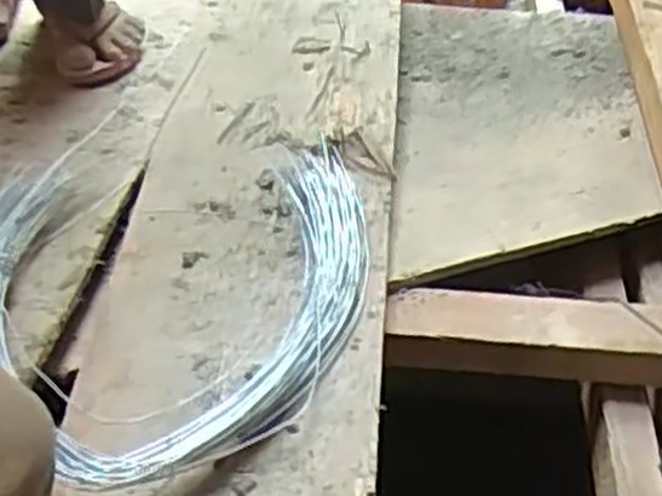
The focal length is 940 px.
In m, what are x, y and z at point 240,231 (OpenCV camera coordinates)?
(-0.083, -0.015, 0.862)

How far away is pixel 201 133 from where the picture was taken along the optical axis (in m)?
0.985

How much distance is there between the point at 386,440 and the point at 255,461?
4.148 ft

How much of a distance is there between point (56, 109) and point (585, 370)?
2.042 ft

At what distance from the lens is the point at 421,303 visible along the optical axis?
2.785 feet

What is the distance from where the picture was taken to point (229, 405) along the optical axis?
2.341 ft

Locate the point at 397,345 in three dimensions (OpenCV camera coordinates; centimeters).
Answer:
(6.0, 8.8, 83.9)

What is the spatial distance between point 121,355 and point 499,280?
1.213ft

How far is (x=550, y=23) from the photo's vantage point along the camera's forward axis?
1.253 m

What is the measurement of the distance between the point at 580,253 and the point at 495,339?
0.165 meters

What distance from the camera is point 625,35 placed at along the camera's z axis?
1172mm

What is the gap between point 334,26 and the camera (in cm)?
107.1

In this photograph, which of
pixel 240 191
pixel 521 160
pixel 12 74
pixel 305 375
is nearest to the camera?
pixel 305 375

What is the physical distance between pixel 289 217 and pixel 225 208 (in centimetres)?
6.3

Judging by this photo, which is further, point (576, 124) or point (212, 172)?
point (576, 124)

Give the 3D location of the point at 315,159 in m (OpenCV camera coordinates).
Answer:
(-0.015, -0.088, 0.921)

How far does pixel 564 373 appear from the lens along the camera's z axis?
0.838 meters

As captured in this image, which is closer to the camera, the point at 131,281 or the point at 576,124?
the point at 131,281

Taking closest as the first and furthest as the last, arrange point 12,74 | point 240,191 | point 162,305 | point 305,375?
1. point 305,375
2. point 162,305
3. point 240,191
4. point 12,74

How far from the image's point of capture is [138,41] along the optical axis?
111.1 centimetres

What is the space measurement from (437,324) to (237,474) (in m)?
0.239

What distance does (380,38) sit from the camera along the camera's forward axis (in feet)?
3.470
